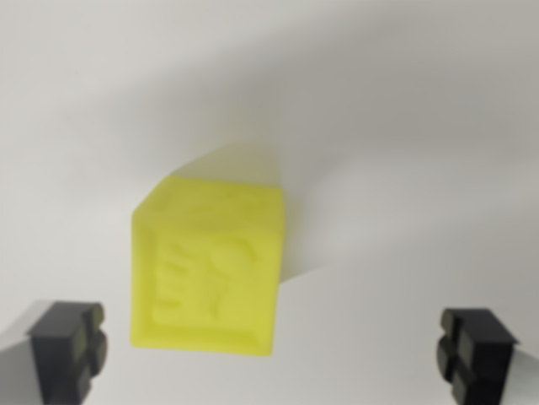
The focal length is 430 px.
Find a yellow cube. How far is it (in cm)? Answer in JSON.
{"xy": [208, 238], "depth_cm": 15.6}
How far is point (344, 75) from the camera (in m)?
0.185
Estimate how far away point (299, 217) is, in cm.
20.3
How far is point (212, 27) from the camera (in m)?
0.179
